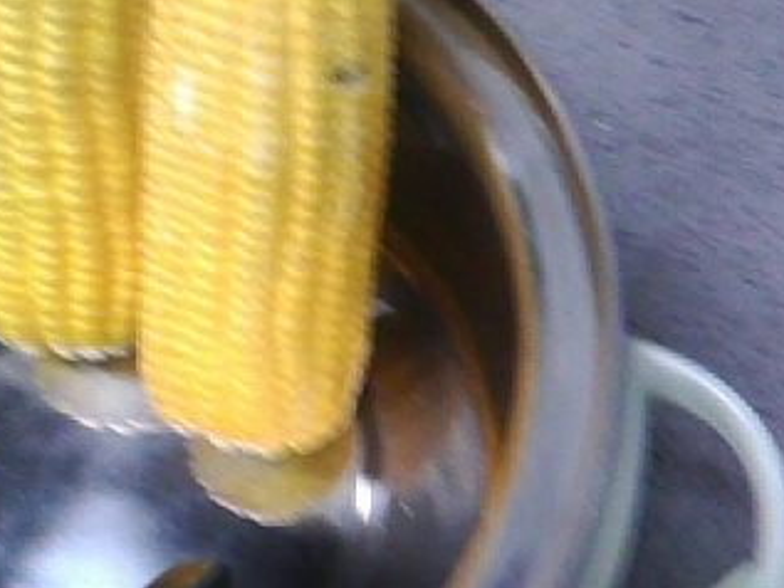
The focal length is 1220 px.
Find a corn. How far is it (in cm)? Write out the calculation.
Pixel: (270, 43)
Opposite edges: (143, 123), (386, 126)
Size in pixels = √((386 - 143)² + (126 - 123)²) = 243 px
True size ≈ 5.0 cm
Depth = focal length · true size / size in pixels = 1220 · 5.0 / 243 = 25.1 cm
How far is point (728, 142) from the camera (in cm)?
42.7
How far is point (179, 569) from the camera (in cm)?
11.0
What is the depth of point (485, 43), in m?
0.270
